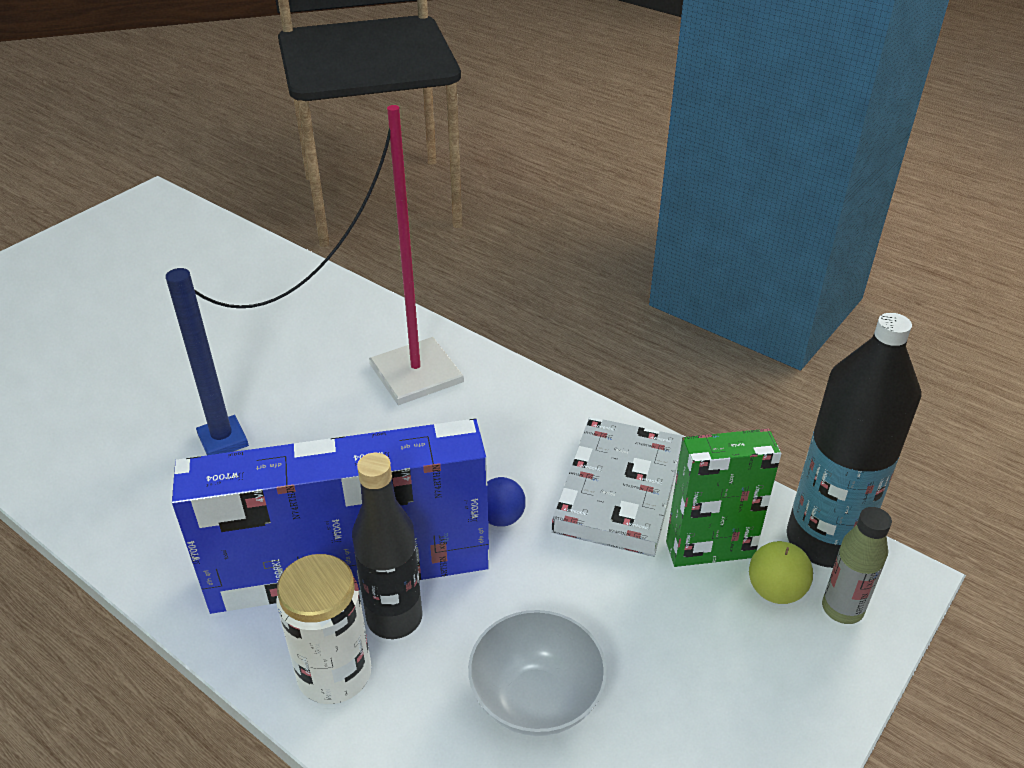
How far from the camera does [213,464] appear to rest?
968 mm

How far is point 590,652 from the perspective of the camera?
38.29 inches

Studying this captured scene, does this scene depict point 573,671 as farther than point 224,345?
No

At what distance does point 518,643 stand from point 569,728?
113 millimetres

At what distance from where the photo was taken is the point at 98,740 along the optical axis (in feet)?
5.353

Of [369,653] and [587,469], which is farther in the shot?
[587,469]

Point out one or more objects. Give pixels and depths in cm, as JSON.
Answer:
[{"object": "box", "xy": [321, 503], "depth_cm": 97.2}, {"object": "book", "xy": [618, 486], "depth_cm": 115.1}]

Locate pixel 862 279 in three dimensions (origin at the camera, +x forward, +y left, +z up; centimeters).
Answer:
(245.2, -87.4, 26.1)

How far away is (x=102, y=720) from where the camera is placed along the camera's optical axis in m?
1.659

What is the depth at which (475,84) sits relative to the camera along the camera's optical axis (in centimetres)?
351.7

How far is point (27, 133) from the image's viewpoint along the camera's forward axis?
3243 millimetres

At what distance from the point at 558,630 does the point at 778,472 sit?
3.970 ft

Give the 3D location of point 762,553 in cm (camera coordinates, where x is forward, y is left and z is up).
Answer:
(104.1, -26.5, -18.0)

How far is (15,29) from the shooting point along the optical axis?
3797 mm

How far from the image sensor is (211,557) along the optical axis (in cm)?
99.1

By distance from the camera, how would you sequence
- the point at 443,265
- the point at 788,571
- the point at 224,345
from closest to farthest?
the point at 788,571 → the point at 224,345 → the point at 443,265

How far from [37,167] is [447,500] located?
263.0cm

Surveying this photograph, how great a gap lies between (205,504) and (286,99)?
2768 mm
